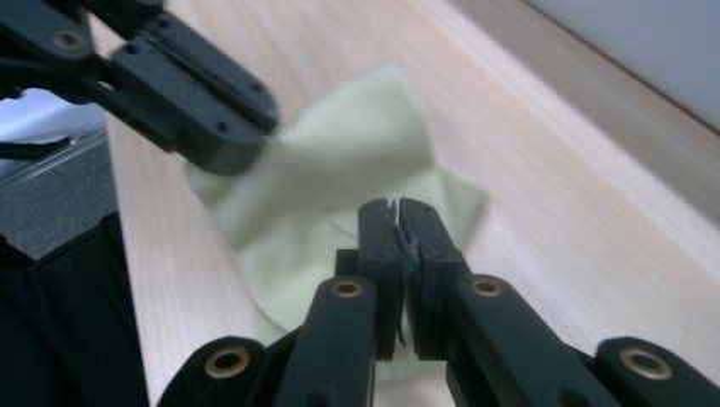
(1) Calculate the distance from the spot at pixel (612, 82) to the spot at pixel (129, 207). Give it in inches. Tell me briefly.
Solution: About 9.2 inches apart.
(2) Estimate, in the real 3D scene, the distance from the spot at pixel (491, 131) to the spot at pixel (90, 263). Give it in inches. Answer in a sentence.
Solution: It comes to 11.7 inches.
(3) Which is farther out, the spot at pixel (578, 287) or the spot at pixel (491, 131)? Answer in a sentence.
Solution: It's the spot at pixel (491, 131).
